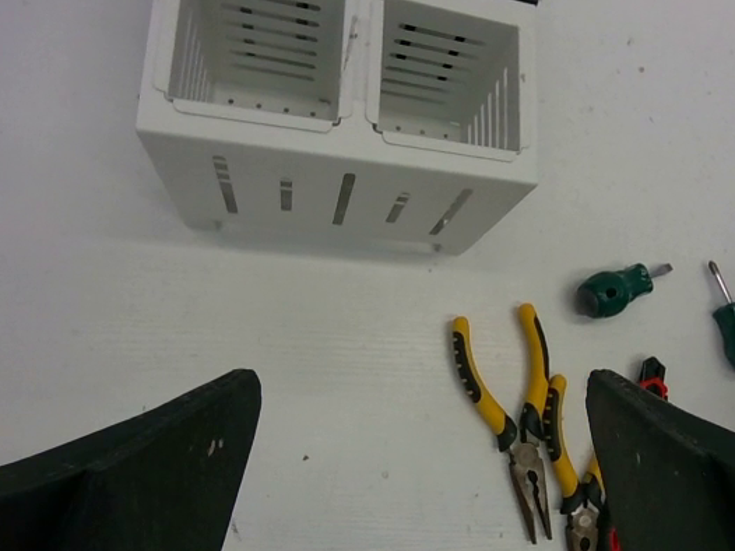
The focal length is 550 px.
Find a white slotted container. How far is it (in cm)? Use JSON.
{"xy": [357, 113], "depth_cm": 25.3}
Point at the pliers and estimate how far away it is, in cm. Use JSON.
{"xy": [520, 438], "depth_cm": 37.7}
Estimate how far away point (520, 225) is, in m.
0.413
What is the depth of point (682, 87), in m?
0.481
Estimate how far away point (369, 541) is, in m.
0.347
